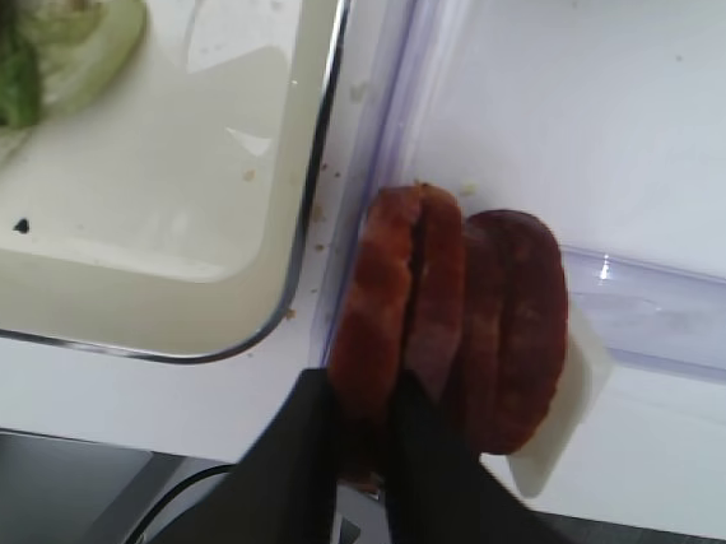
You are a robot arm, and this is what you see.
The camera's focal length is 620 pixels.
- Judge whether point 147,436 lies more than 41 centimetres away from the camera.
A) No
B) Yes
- A) No
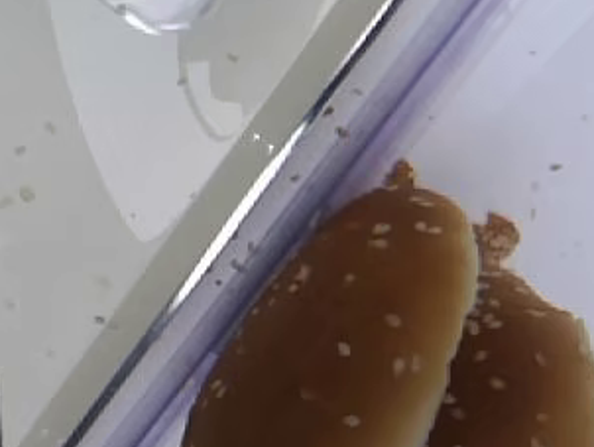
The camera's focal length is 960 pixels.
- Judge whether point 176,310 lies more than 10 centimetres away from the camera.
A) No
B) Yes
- B) Yes
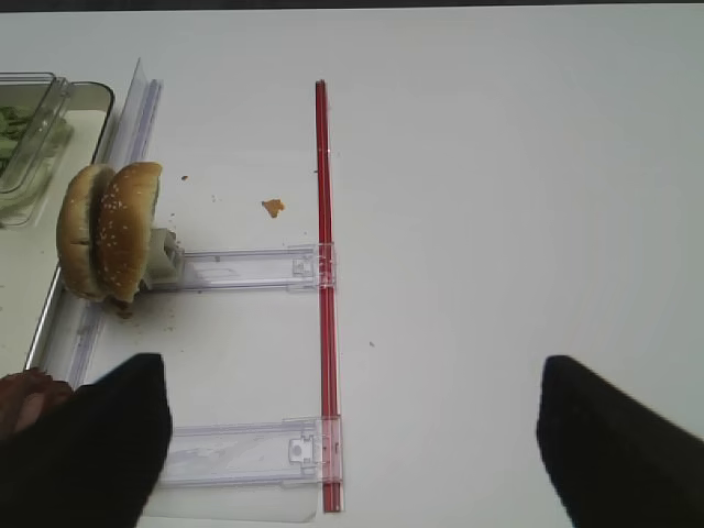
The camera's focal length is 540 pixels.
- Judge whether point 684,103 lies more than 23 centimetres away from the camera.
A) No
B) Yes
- B) Yes
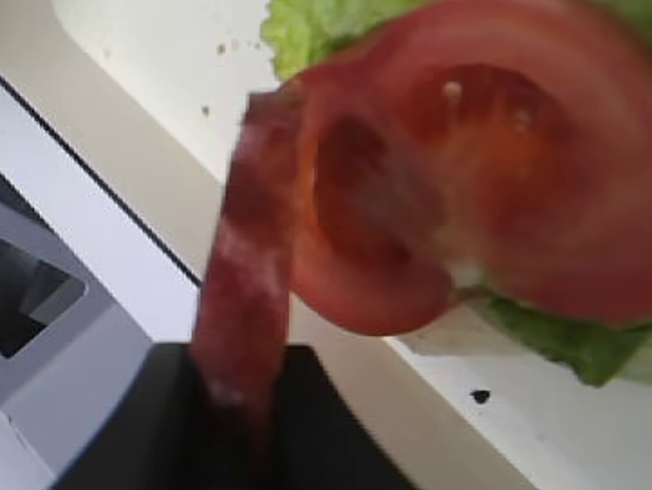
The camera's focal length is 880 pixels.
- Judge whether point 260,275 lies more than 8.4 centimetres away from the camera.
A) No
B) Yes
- B) Yes
